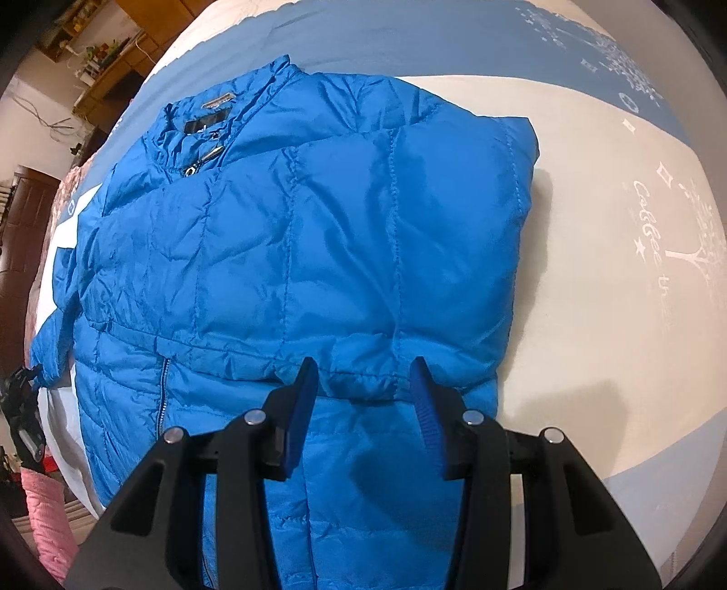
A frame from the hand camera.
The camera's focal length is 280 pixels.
Between the collar near (x=227, y=105) and the zipper near (x=162, y=395), the one that lies farther from the camera is the collar.
Out of the spot at (x=159, y=380) and the spot at (x=170, y=122), the one further from the camera is the spot at (x=170, y=122).
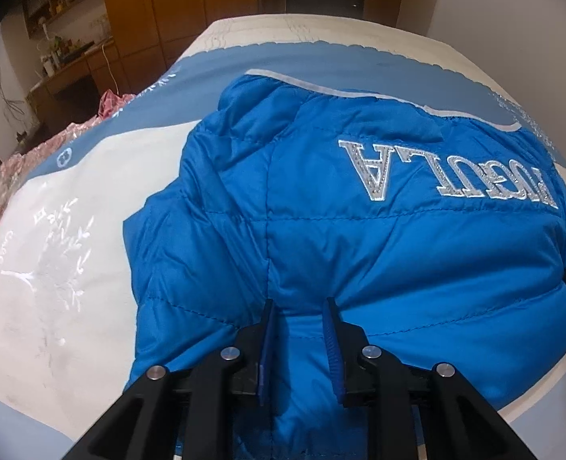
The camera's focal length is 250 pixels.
Between the blue puffer jacket near (x=338, y=231) and the spot at (x=330, y=158), the one that lies farther from the camera is the spot at (x=330, y=158).
